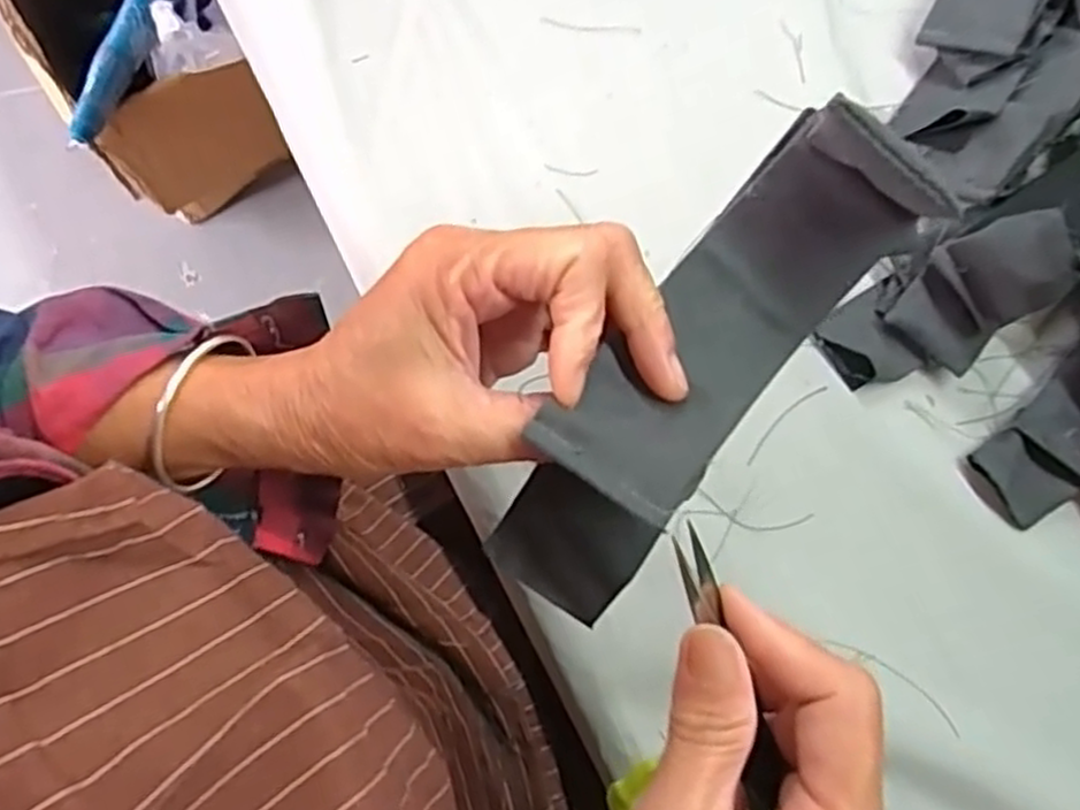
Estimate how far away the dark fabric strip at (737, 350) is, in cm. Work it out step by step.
Endpoints: (901, 140), (511, 576)
Actual size ≈ 17.3 cm
Size in the image = √((901 - 511)² + (576 - 140)²) = 585 px
Focal length ≈ 840 px
Distance from the camera = focal length · actual size / size in the image = 840 · 17.3 / 585 = 24.8 cm
